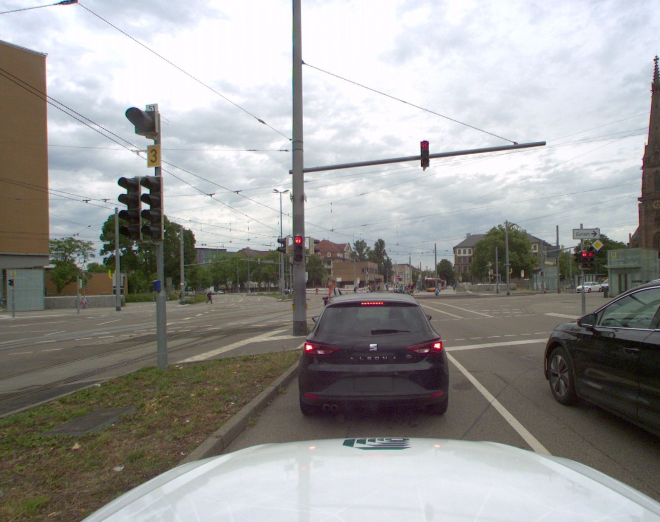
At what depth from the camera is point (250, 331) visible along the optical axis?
16414mm

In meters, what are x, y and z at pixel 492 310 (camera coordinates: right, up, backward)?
(10.34, -3.07, -24.56)

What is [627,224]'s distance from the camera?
95.5 feet

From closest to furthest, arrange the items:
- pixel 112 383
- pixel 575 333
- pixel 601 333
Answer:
pixel 601 333 < pixel 575 333 < pixel 112 383

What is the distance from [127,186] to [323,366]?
5143 mm

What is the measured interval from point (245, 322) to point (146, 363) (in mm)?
11477

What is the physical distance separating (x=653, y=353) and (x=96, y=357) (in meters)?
11.6

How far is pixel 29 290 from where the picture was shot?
145 ft

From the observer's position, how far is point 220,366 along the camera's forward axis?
7.78 meters

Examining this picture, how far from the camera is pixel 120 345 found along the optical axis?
12.8 metres

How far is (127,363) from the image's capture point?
9672 millimetres

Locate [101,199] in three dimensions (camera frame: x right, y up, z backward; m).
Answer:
(-9.61, 2.52, -18.62)

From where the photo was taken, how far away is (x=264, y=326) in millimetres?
17959

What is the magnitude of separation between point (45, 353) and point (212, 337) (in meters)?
4.46

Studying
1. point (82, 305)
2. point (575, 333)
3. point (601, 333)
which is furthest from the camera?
point (82, 305)

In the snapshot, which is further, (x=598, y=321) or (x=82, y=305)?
(x=82, y=305)

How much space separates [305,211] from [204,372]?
7326mm

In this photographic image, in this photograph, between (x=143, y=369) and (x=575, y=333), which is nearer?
(x=575, y=333)

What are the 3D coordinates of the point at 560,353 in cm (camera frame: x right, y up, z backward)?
(298, -116, -487)

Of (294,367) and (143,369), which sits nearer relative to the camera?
(294,367)

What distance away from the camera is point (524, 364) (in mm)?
7332

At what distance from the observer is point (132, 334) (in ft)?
53.5

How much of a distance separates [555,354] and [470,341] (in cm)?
599
